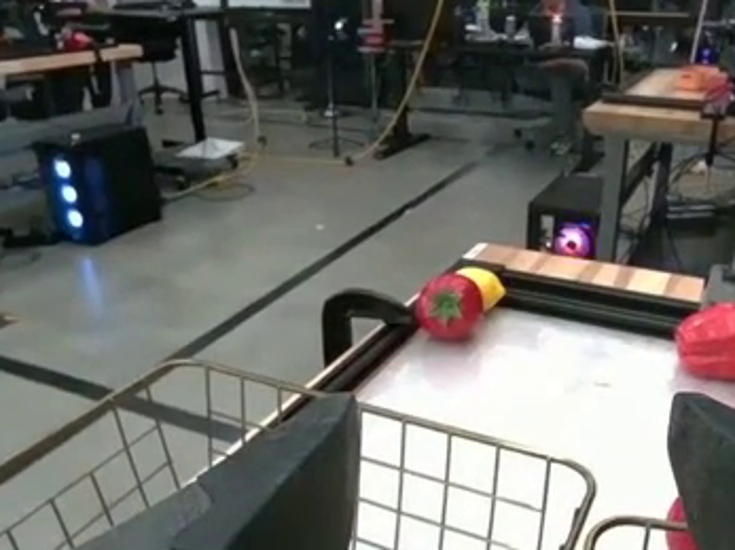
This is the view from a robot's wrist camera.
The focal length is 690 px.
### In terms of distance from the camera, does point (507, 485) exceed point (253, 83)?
no

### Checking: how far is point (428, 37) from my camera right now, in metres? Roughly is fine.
4.37m

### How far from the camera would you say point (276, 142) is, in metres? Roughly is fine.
5.32m

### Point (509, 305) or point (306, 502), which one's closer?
point (306, 502)

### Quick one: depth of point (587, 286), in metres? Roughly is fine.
0.80m

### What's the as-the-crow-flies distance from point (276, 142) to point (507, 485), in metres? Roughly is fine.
5.00m

